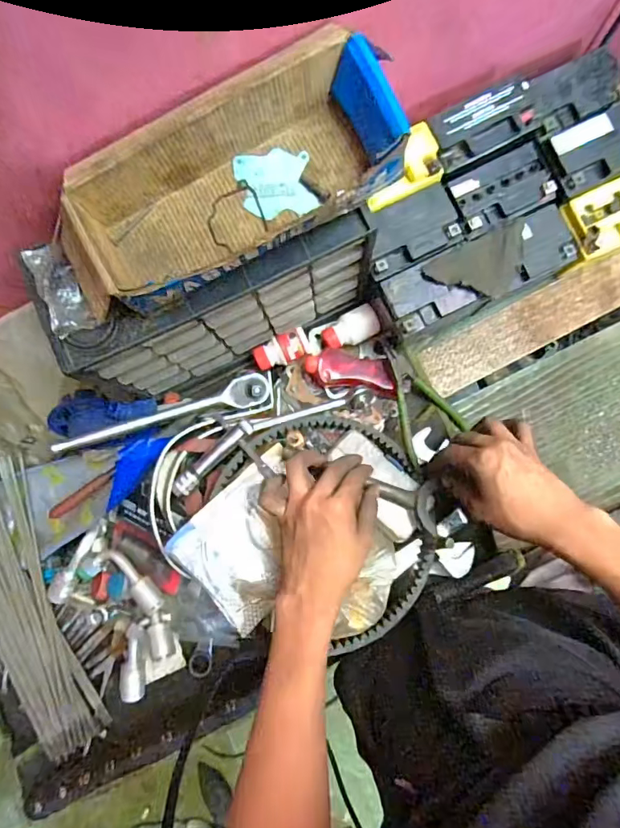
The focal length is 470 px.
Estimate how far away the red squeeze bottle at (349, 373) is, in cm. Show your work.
Endpoints: (302, 365), (394, 377)
Real size ≈ 11.3 cm
Apparent size = √((394 - 302)² + (377 - 365)²) = 93 px
Depth = focal length · real size / apparent size = 470 · 11.3 / 93 = 57.1 cm
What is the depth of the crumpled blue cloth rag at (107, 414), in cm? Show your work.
Endpoints: (49, 430), (153, 398)
Real size ≈ 12.7 cm
Apparent size = √((153 - 49)² + (430 - 398)²) = 109 px
Depth = focal length · real size / apparent size = 470 · 12.7 / 109 = 54.8 cm
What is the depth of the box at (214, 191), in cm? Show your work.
Endpoints: (68, 260), (388, 81)
Real size ≈ 29.7 cm
Apparent size = √((388 - 68)² + (260 - 81)²) = 367 px
Depth = focal length · real size / apparent size = 470 · 29.7 / 367 = 38.0 cm
